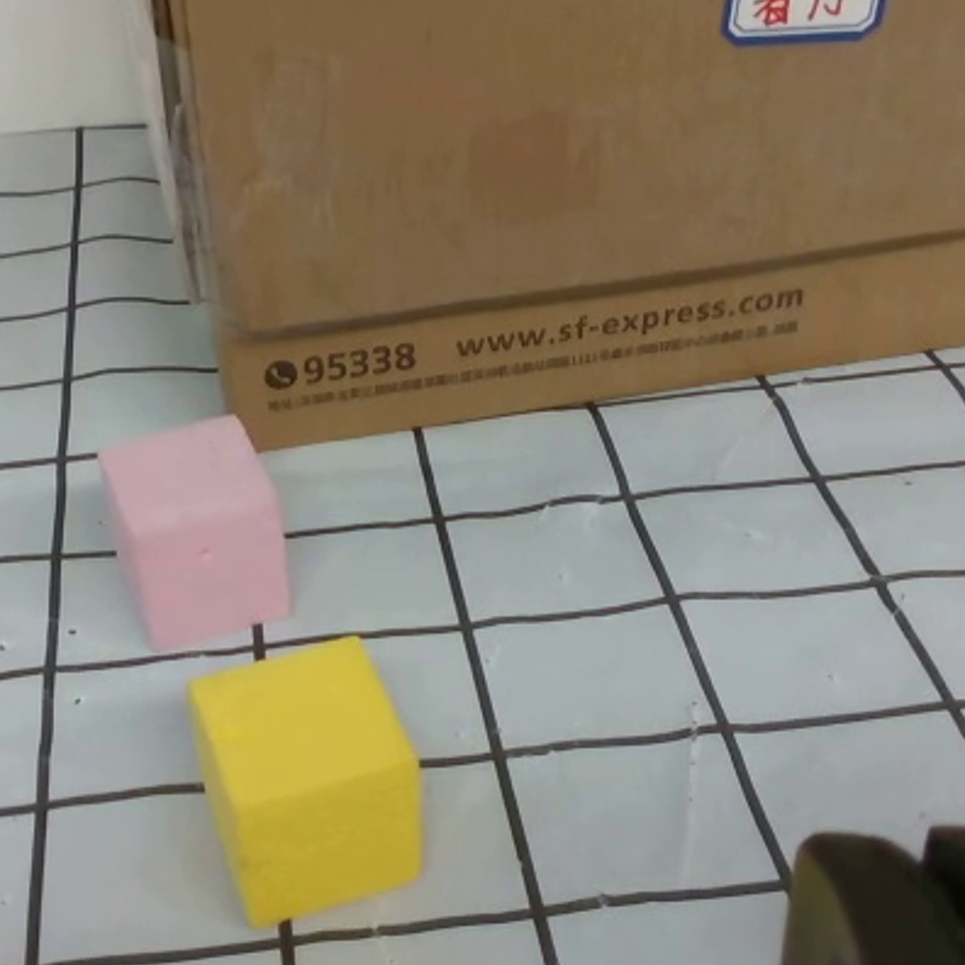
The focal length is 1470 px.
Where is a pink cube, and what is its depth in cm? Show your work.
Location: (191, 530)
Endpoints: (168, 433), (235, 634)
Size in the image = sqrt((235 - 168)^2 + (634 - 433)^2) = 212 px
Real size ≈ 5.0 cm
Distance from the camera = focal length * real size / size in the image = 1470 * 5.0 / 212 = 34.7 cm
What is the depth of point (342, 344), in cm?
37.5
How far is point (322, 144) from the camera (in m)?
0.34
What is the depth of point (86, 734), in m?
0.32
